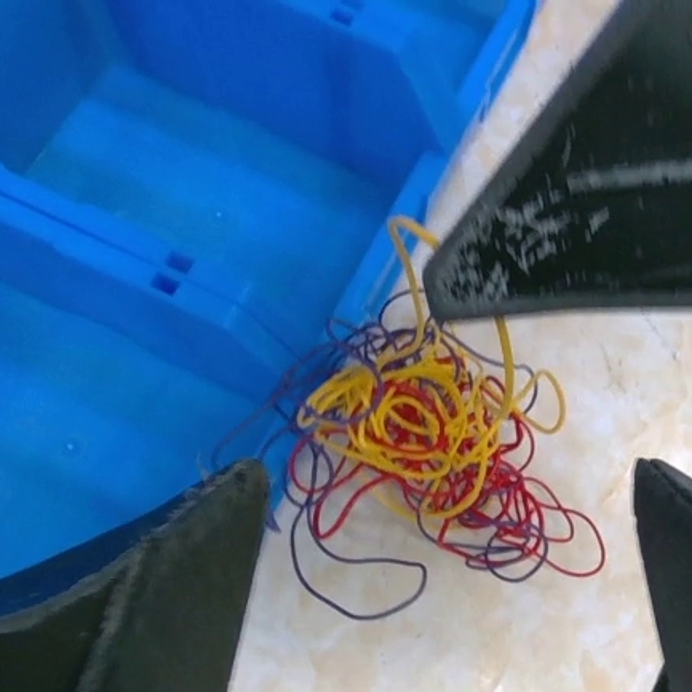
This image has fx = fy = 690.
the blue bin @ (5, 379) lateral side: Left.
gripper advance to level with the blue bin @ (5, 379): 15 centimetres.
